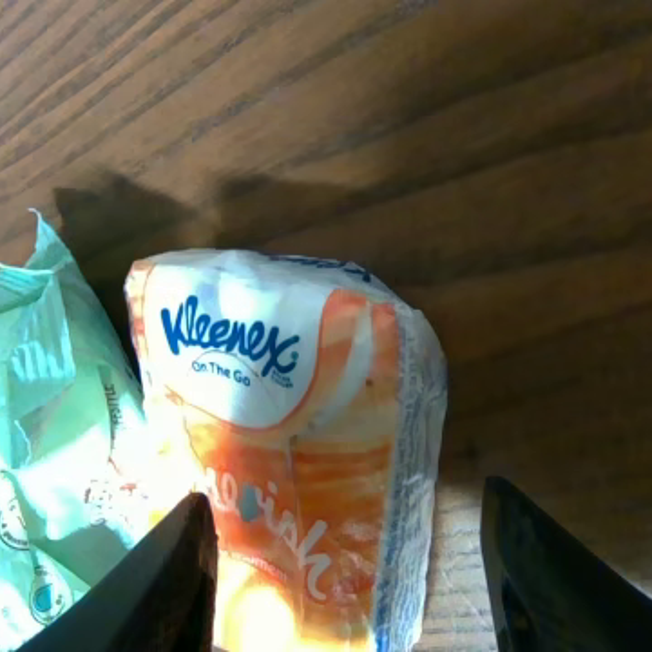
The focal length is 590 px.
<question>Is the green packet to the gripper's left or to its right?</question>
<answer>Left.</answer>
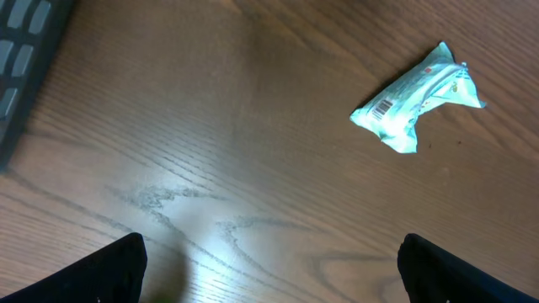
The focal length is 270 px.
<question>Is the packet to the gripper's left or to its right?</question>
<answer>Right.</answer>
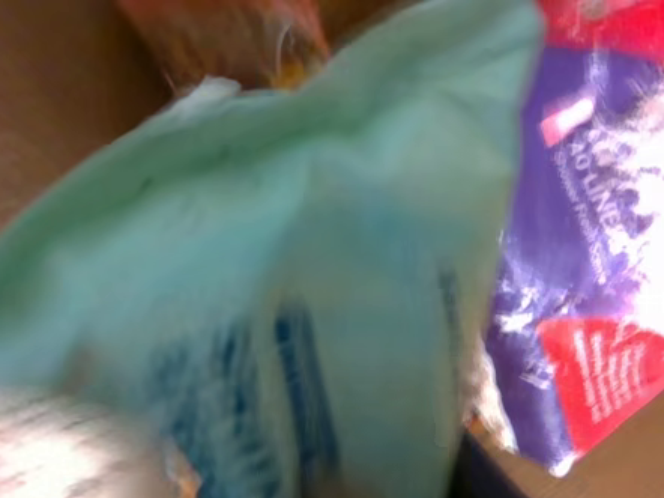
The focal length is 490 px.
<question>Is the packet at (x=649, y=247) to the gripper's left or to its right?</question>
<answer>Right.</answer>
